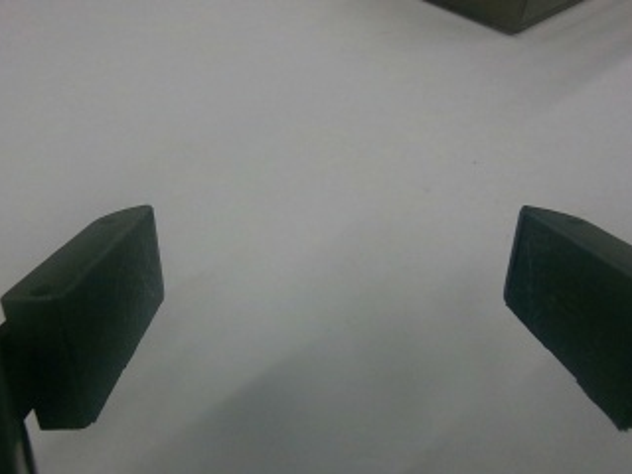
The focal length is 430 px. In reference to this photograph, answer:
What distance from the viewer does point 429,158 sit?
6.96 inches

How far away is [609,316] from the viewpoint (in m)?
0.074

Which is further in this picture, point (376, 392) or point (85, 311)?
point (376, 392)

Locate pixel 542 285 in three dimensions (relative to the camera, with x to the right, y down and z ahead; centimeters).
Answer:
(4.6, 1.0, 8.9)

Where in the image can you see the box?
[506, 10]

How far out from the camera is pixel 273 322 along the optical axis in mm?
132

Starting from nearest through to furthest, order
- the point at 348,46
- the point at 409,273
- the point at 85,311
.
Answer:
the point at 85,311, the point at 409,273, the point at 348,46

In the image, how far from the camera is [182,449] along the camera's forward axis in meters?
0.110

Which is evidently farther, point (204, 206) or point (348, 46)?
point (348, 46)

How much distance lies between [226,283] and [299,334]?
32 millimetres

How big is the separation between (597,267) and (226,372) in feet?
0.311

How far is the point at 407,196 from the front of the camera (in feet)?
0.537

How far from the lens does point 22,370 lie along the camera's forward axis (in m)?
0.066

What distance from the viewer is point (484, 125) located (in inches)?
7.42

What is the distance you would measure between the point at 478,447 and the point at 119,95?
22.4 cm

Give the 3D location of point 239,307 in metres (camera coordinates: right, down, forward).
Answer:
(-0.024, 0.022, 0.136)

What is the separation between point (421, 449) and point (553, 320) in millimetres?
47

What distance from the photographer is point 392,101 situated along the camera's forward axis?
0.670 feet
